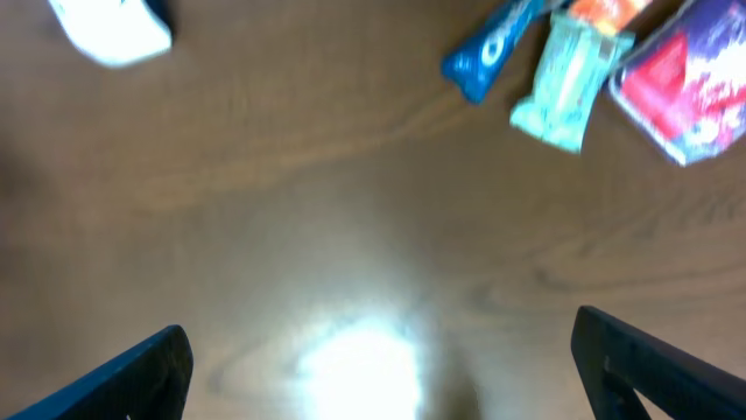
Tell the distance of the fingers tips to the orange packet near (607, 22). In inches, please. Round it. Number only. -> 17
Which direction, up or down in its own view, must the hand go to point right at the blue Oreo pack near (472, 64)? -> up
Operator question: is the pale green pack near (550, 114) on the right of the gripper? -> Yes
Project the fingertip-to-pale green pack near (550, 114) vector onto the approach axis: how long is it in inches? Round it. Number only. -> 13
